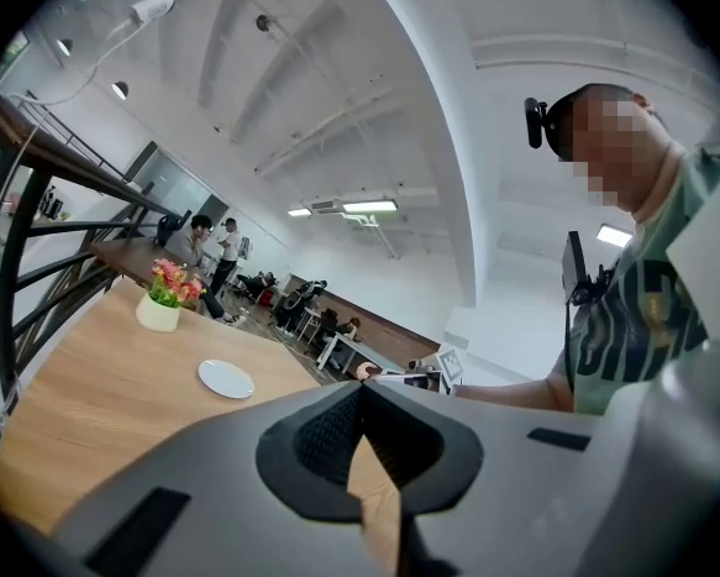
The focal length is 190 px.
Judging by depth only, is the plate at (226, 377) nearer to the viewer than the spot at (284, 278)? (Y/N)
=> Y
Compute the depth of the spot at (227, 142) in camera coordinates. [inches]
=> 155.2 in
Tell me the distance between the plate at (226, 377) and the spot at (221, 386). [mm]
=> 50 mm
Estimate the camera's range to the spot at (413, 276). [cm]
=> 372.8 cm
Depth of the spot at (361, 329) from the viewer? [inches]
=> 155.9 in
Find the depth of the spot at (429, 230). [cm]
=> 328.9 cm
